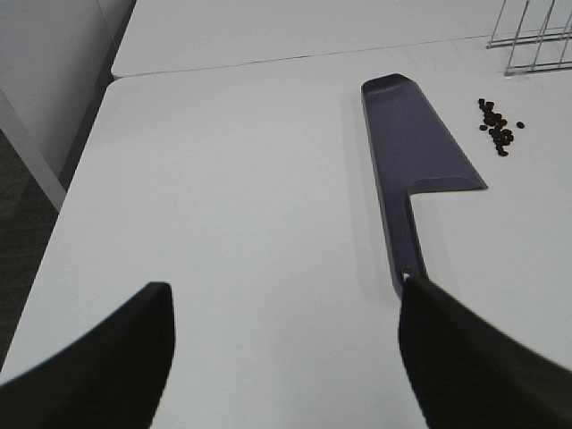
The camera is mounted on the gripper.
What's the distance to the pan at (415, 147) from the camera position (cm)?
approximately 53.1 cm
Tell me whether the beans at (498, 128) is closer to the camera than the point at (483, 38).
yes
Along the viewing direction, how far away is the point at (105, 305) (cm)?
approximately 42.4 cm
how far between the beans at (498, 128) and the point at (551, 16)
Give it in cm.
approximately 30.9 cm
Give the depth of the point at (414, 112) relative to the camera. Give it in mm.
approximately 574 mm
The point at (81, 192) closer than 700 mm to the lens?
yes
